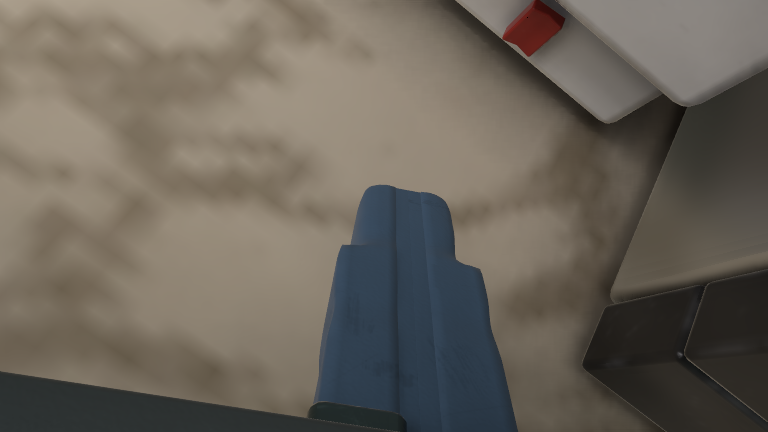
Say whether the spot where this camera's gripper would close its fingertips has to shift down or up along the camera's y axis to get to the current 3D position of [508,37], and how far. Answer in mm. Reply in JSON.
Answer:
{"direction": "up", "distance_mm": 72}

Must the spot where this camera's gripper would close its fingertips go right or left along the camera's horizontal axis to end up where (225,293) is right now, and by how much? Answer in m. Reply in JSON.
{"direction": "left", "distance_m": 0.055}

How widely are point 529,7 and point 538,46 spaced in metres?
0.017

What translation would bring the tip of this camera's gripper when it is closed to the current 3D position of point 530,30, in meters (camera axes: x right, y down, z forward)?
(0.053, -0.074, 0.094)

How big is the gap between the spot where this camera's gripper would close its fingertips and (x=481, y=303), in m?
0.045

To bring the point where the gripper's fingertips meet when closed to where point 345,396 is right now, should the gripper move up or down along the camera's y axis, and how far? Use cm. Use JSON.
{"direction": "down", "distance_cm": 2.2}

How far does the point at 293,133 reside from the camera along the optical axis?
0.235m

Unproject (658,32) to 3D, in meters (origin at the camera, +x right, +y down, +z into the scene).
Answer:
(0.087, -0.058, 0.203)

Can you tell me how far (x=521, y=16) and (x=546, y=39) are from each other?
1.3 cm

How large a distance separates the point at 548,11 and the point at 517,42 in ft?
0.065

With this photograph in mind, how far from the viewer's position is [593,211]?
27.8 centimetres

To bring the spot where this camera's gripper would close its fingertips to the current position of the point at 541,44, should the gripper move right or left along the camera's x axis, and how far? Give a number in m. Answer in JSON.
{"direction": "right", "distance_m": 0.057}

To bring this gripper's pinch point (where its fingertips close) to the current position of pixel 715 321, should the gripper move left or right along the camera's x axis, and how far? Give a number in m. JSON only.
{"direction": "right", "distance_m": 0.094}

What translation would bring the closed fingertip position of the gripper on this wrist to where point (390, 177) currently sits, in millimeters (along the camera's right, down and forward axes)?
(-1, -17, 93)

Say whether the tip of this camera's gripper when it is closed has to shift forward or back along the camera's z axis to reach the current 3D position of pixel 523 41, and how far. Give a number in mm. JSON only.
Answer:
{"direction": "forward", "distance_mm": 100}

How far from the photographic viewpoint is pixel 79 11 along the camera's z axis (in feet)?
0.716

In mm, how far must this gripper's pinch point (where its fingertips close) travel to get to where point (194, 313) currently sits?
87

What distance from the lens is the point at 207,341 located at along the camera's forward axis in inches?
8.02

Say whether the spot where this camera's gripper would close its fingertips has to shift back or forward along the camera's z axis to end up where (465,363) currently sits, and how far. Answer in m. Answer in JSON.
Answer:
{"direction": "back", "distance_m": 0.056}

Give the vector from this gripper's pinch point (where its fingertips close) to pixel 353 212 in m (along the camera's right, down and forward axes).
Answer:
(-0.015, -0.004, 0.083)
